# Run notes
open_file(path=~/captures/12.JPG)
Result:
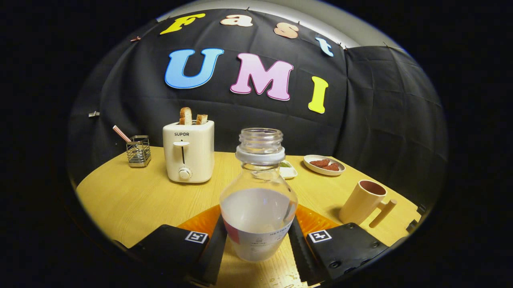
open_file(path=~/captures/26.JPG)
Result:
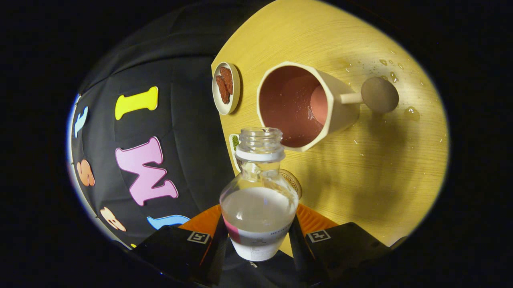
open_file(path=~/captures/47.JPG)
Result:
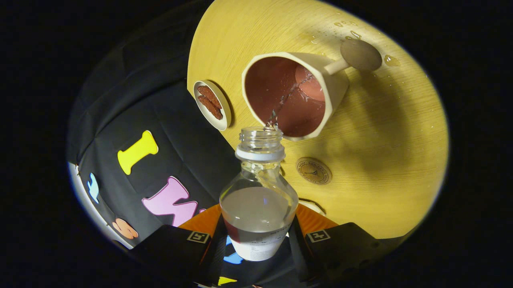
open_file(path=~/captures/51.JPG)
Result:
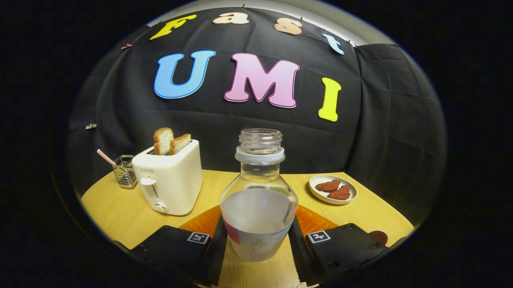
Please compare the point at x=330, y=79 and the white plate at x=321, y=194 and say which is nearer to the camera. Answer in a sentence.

The white plate at x=321, y=194 is nearer the lens.

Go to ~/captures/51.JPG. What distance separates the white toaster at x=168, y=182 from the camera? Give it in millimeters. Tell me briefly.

Maybe 208 millimeters.

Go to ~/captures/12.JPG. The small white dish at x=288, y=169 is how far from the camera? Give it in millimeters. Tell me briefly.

Around 454 millimeters.

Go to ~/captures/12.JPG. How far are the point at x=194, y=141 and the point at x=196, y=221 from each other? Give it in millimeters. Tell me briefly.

Around 225 millimeters.

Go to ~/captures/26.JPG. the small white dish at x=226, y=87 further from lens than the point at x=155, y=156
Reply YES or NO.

NO

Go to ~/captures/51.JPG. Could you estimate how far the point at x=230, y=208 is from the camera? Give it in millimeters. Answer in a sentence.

I'd say 84 millimeters.

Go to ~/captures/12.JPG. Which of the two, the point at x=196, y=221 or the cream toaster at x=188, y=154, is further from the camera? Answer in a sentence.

The cream toaster at x=188, y=154 is the more distant one.

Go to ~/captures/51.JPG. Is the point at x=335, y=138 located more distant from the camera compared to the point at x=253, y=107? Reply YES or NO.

YES

